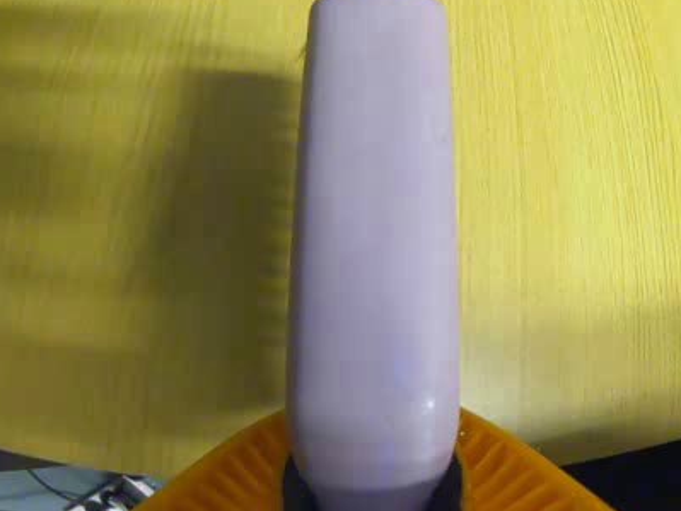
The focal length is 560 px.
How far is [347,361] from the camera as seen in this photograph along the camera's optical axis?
10.9 centimetres

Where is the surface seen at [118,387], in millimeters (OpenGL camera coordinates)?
(-82, -58, -189)

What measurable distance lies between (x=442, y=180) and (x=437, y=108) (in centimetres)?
2.0

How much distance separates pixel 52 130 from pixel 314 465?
177mm

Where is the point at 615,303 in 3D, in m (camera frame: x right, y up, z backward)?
(0.130, -0.030, -0.239)

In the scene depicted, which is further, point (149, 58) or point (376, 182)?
point (149, 58)

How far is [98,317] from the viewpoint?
191mm

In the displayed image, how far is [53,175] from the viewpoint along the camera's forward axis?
0.636 ft

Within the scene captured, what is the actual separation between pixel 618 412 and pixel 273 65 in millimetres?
243

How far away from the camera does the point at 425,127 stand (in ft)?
0.391

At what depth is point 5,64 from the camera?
194 millimetres

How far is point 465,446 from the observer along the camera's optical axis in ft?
0.402

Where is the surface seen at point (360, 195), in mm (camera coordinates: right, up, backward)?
(4, 14, -115)

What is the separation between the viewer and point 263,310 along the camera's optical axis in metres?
0.205

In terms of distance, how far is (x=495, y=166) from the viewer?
236 mm

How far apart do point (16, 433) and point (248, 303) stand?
0.113 metres

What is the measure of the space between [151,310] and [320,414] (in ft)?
0.362

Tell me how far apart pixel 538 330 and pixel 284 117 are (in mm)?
151

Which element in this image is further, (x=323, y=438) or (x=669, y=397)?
(x=669, y=397)

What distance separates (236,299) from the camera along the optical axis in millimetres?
203

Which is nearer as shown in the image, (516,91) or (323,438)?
(323,438)
